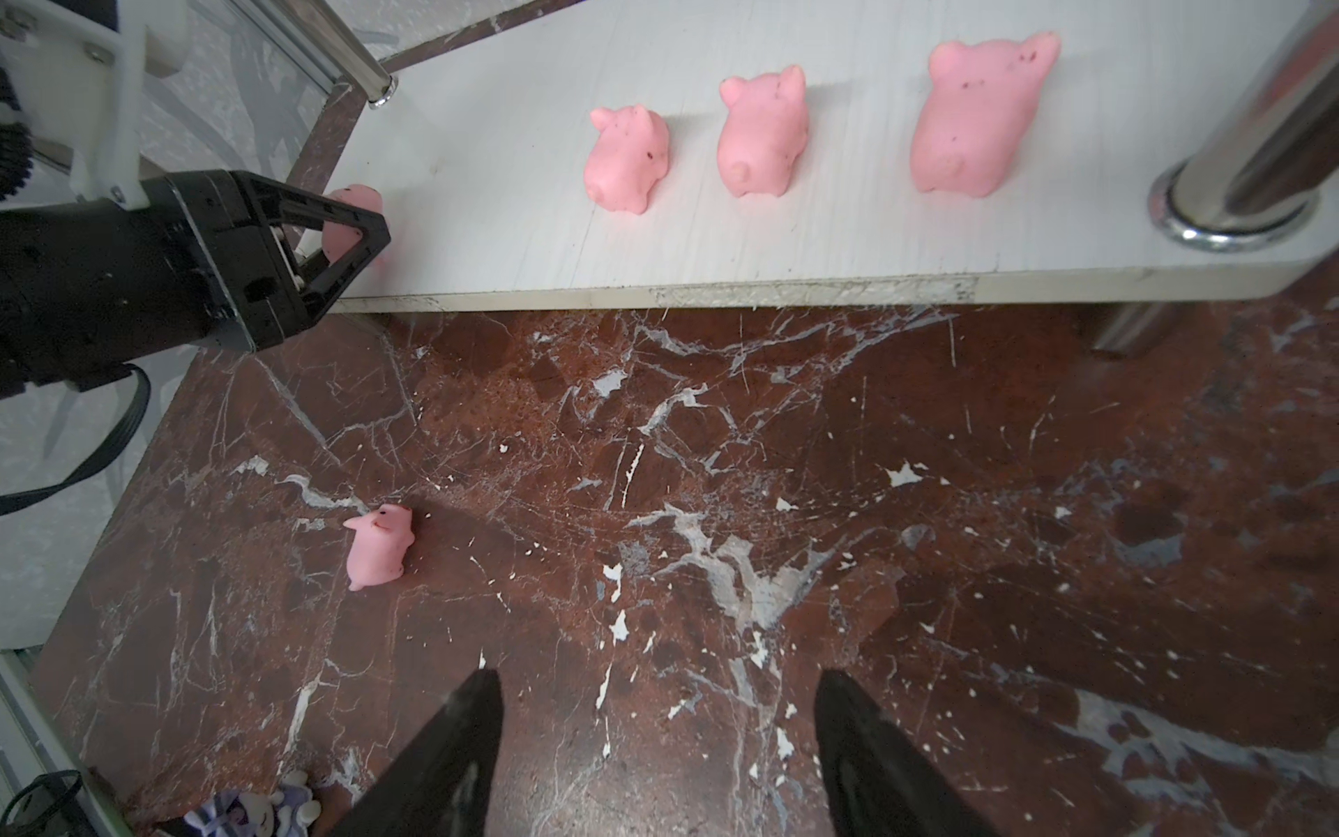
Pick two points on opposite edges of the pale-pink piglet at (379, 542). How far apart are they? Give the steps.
Physical size ≈ 4.0 cm
Edges: (375, 511), (385, 582)
Size in the image = √((385 − 375)² + (582 − 511)²) = 72 px
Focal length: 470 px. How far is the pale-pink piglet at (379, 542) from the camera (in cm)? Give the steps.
Distance from the camera = focal length × physical size ÷ size in the image = 470 × 4.0 ÷ 72 = 26.1 cm
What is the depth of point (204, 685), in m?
0.337
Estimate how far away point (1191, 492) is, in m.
0.159
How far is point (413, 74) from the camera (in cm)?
36.6
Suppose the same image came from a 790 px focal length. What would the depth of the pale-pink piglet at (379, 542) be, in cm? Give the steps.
Distance from the camera = focal length × physical size ÷ size in the image = 790 × 4.0 ÷ 72 = 43.9 cm
